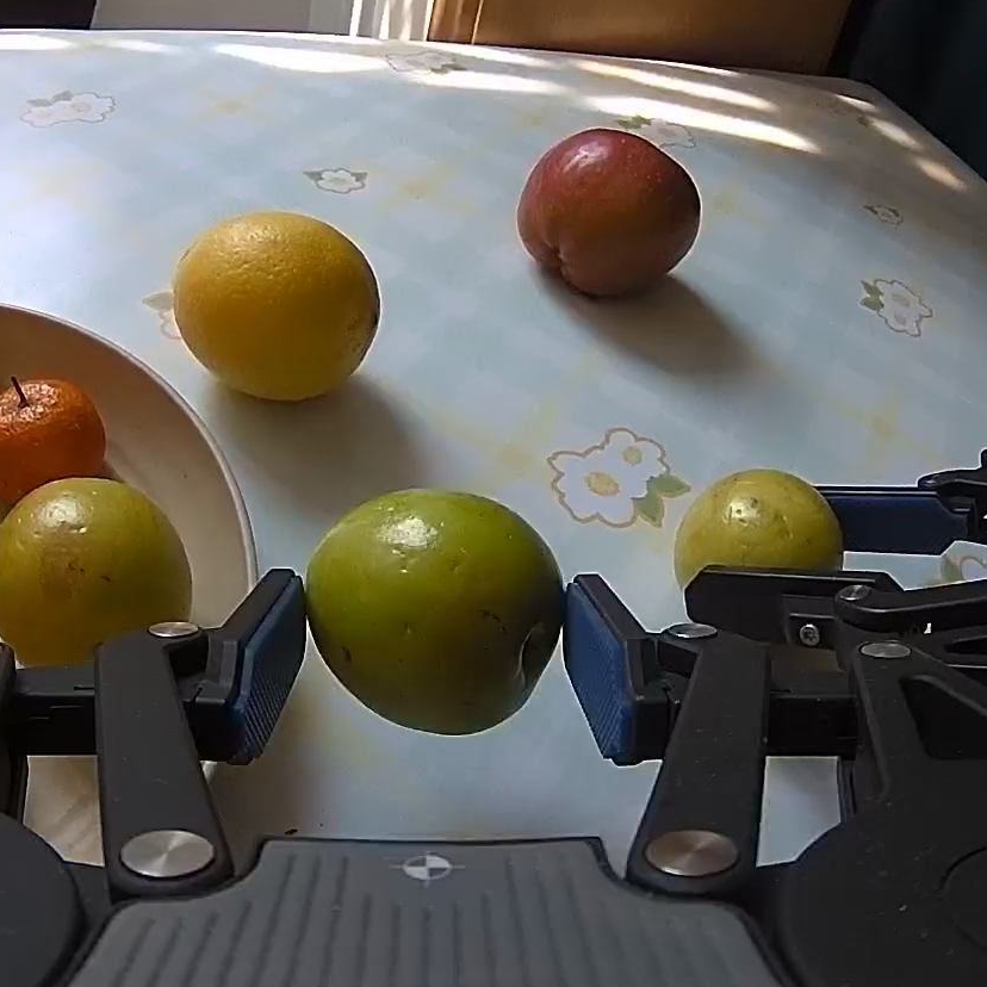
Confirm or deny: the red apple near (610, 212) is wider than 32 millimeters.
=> Yes.
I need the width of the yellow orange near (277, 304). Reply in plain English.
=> 60 millimeters, roughly.
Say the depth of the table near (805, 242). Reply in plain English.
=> 408 millimeters.
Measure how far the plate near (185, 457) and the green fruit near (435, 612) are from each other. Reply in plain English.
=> About 108 millimeters apart.
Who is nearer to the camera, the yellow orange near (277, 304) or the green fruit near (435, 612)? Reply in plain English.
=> The green fruit, by the look of it.
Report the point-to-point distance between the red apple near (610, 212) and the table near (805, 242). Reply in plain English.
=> They're about 155 millimeters apart.
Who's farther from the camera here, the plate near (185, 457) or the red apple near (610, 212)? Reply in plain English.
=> I'd go with the red apple.
